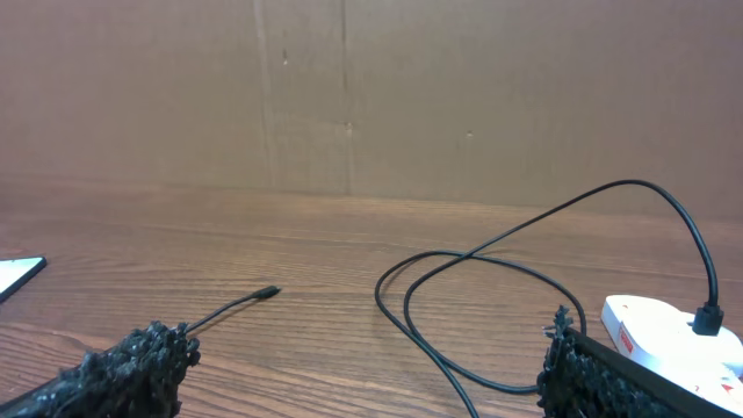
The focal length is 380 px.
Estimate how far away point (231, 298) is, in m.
0.410
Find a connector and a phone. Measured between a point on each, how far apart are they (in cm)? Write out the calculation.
Connector: at (708, 318), depth ~ 26.1 cm
Phone: at (19, 268), depth ~ 45.7 cm
Difference in the image plane ~ 66.5 cm
Depth difference = 45.7 - 26.1 = 19.6 cm
Distance = sqrt(difference in the image plane**2 + depth difference**2) = sqrt(66.5**2 + 19.6**2) = 69.3 cm
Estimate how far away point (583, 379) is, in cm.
8.0
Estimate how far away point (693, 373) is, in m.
0.261
